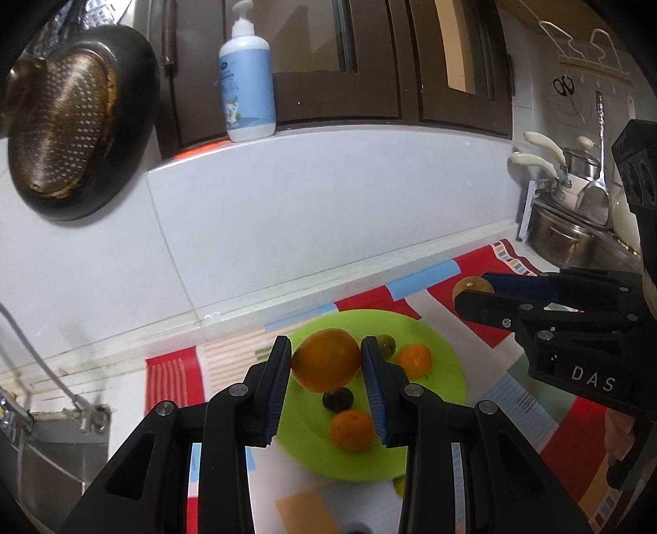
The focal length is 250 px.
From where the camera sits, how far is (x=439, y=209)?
0.376 meters

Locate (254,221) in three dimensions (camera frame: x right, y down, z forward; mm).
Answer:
(-81, -65, 275)

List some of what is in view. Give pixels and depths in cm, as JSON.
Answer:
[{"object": "green plate", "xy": [446, 370], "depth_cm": 24.1}, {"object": "rack", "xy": [527, 209], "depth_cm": 44.1}, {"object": "dark fruit", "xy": [337, 399], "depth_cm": 21.8}]

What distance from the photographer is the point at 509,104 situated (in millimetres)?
393

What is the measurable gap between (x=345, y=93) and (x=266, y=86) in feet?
0.444

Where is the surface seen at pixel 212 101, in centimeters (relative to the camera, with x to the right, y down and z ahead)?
(-14.0, -22.0, 23.3)

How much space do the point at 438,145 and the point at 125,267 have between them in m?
0.456

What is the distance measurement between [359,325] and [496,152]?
0.425 meters

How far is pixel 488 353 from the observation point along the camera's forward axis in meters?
0.264

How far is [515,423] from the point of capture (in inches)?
7.04

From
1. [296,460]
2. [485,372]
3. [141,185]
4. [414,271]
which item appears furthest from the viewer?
[414,271]

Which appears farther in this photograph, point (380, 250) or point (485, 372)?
point (380, 250)

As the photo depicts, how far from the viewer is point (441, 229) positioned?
400 mm

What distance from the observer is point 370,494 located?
15.7cm

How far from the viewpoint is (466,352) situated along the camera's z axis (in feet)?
0.899

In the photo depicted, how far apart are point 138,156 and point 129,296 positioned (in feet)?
0.566

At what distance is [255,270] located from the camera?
307 millimetres
